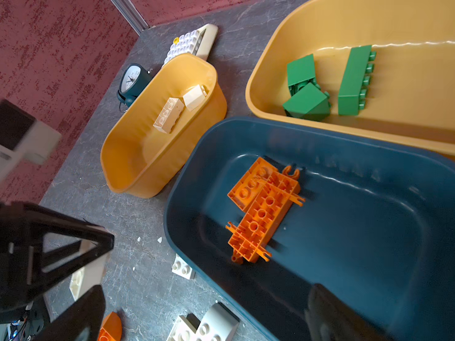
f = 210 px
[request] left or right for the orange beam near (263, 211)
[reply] right
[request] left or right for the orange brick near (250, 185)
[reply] right
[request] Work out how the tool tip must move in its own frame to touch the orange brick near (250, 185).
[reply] 6.0 cm right, then 3.6 cm down, then 17.5 cm forward
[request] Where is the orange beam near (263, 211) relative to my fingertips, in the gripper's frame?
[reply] 6.7 cm right, then 4.5 cm down, then 13.5 cm forward
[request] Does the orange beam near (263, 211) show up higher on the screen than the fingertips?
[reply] yes
